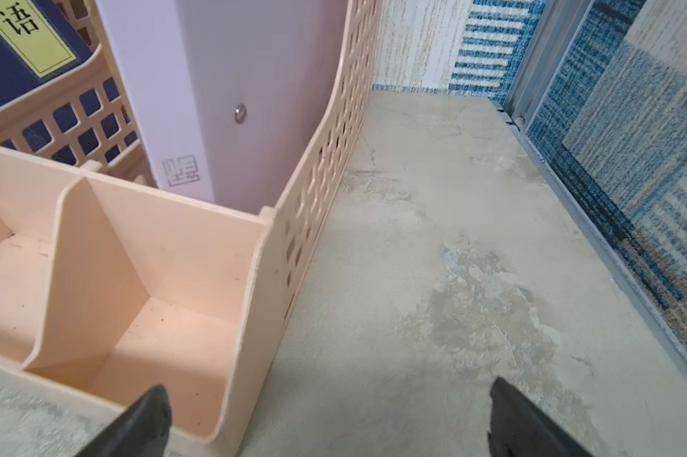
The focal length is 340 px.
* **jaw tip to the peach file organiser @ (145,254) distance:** 12.1cm
